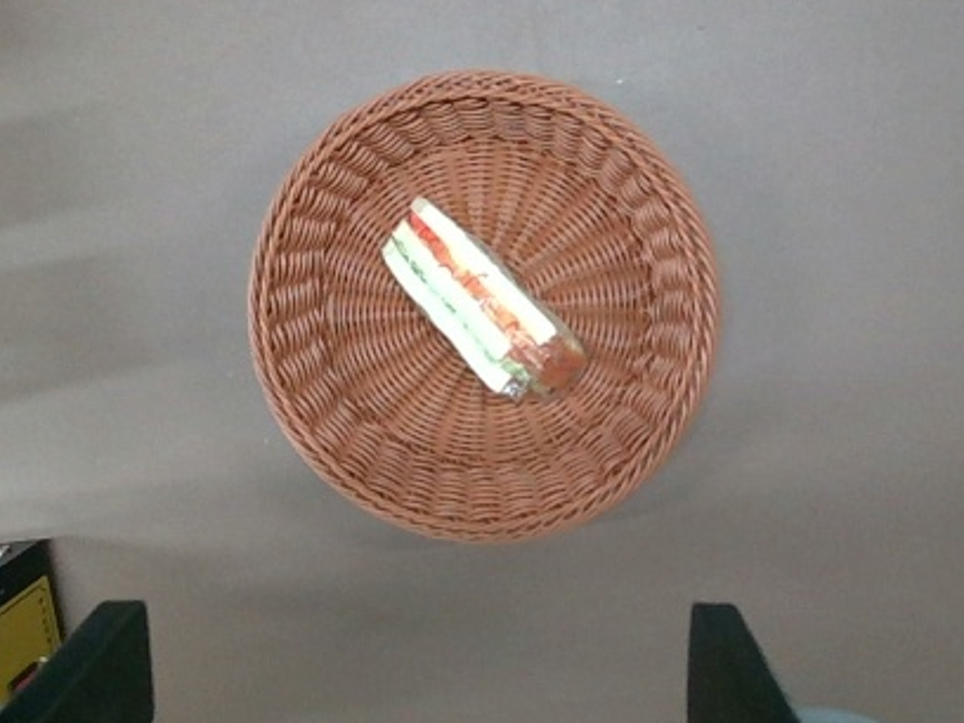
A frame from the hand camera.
Suppose the basket at column 324, row 362 gets flicked horizontally so it leaves the picture as soon as possible. Does it go left or right?
[1] right
[2] left
2
Suppose the right arm holds the sandwich and the left arm holds the basket at column 324, row 362, each across its width. Which arm has its fingers farther apart, left arm or right arm?
[1] left arm
[2] right arm
1
